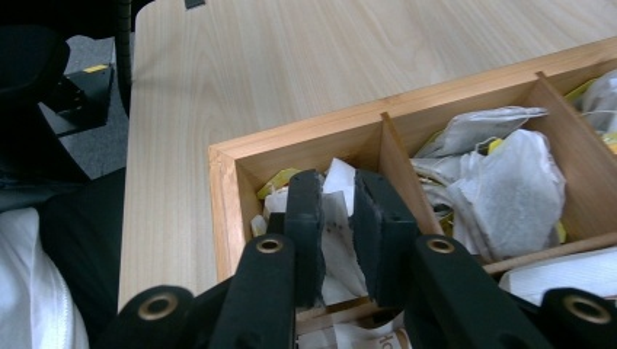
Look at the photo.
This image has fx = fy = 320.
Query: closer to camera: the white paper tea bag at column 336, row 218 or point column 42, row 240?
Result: The white paper tea bag at column 336, row 218 is in front.
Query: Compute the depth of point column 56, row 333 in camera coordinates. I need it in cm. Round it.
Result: Approximately 21 cm.
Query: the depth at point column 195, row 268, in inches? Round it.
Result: Roughly 8 in from the viewpoint.
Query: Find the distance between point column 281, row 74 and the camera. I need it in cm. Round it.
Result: Close to 26 cm.
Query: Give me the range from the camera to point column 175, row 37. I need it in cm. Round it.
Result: It's about 31 cm away.
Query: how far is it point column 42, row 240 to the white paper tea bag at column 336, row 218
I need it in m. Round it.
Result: Around 0.28 m.
